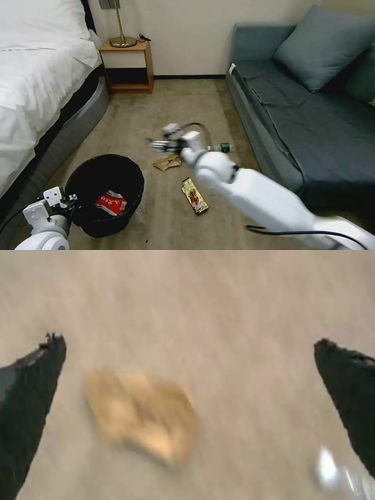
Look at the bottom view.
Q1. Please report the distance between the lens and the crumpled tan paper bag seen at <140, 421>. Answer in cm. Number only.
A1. 49

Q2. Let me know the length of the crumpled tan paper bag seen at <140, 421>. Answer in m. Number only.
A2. 0.20

